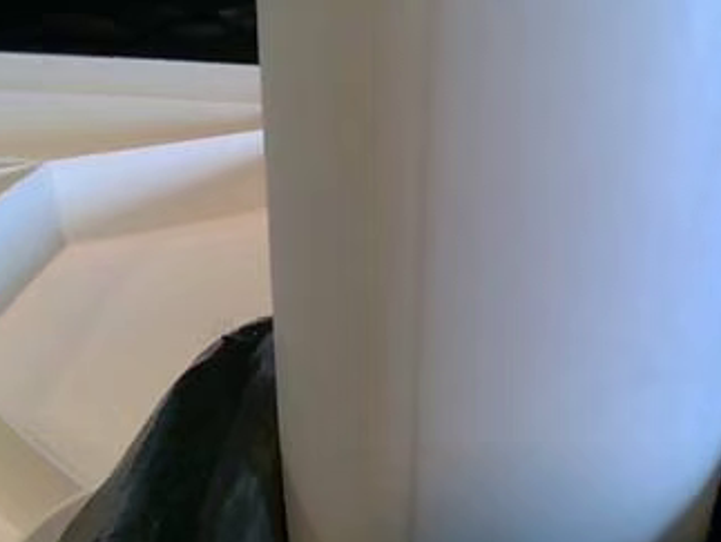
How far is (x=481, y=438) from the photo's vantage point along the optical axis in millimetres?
56

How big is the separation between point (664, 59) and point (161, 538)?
0.043m

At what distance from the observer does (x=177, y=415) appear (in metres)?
0.071

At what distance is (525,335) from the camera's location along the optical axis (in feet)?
0.176

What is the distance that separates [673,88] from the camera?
51 mm

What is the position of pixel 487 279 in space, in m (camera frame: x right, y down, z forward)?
(0.008, 0.001, 0.053)

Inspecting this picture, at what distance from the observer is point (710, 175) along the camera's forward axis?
0.053m

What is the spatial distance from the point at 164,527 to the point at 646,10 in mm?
44

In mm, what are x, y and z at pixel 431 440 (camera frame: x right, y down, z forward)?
(5, 11, 57)

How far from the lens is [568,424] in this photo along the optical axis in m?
0.056

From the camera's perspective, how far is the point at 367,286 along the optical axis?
0.056 meters

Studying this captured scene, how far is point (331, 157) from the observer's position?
0.056m

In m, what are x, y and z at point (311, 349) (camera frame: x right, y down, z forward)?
(-0.003, 0.005, 0.061)

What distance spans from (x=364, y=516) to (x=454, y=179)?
0.080ft

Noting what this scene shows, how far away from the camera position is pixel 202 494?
0.062 metres
